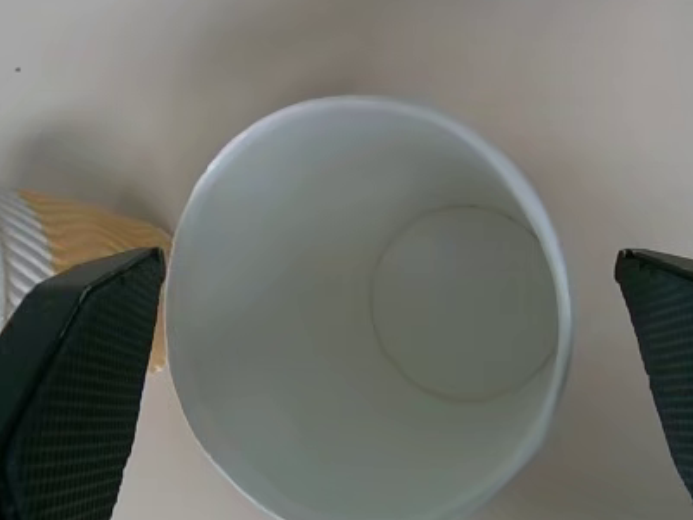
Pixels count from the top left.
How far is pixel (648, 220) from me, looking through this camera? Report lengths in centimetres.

17.6 centimetres.

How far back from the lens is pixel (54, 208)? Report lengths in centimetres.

19.2 centimetres.

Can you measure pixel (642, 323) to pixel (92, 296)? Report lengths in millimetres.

75 millimetres.

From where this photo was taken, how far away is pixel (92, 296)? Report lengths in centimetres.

7.5 centimetres.

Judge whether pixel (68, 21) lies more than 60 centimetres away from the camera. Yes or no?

No.

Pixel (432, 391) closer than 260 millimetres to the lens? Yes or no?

Yes.

